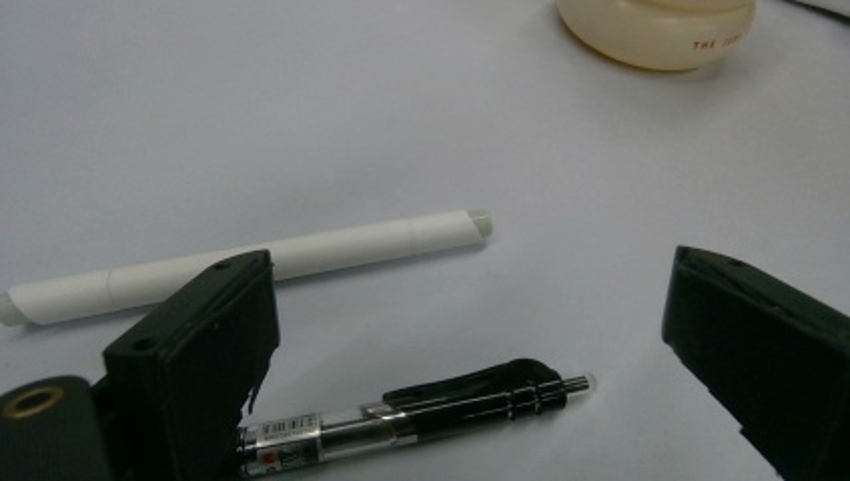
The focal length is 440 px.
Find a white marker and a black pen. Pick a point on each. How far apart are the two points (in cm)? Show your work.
White marker: pixel (113, 289), depth ≈ 12.6 cm
Black pen: pixel (419, 413), depth ≈ 11.6 cm
Gap in the image plane ≈ 9.5 cm
Depth gap = 12.6 − 11.6 = 1.0 cm
Straight-line distance = √(gap in the image plane² + depth gap²) = √(9.5² + 1.0²) = 9.6 cm
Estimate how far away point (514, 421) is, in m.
0.125
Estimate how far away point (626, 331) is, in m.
0.144
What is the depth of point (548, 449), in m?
0.121
